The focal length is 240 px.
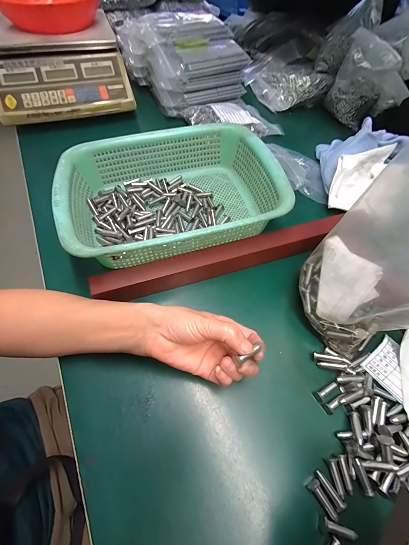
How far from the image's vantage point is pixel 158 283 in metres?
0.304

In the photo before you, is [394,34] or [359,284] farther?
[394,34]

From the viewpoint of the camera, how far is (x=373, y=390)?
0.262 metres

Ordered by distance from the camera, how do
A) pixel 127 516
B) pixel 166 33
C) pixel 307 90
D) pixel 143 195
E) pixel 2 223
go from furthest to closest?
1. pixel 2 223
2. pixel 307 90
3. pixel 166 33
4. pixel 143 195
5. pixel 127 516

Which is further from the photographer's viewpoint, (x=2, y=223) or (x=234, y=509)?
(x=2, y=223)

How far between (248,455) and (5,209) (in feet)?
5.963

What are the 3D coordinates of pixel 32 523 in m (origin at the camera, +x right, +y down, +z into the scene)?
(-0.200, 0.292, 0.284)

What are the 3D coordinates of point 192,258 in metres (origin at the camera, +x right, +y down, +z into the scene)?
(-0.016, -0.018, 0.314)

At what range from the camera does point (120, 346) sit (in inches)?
9.65

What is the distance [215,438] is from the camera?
0.244m

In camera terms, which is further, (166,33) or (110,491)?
(166,33)

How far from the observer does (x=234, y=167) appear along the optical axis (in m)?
0.433

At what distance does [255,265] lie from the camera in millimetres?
357

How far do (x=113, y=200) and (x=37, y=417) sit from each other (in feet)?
1.209

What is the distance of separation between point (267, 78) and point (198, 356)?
667 mm

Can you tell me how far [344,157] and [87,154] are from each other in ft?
1.291

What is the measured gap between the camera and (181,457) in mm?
234

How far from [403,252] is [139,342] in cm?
24.0

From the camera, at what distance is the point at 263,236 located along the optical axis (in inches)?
13.25

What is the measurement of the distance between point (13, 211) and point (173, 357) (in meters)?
1.723

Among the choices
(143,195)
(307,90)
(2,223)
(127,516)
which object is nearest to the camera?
(127,516)

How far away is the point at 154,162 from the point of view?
1.351ft

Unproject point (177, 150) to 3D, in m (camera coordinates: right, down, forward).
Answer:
(-0.045, -0.204, 0.408)
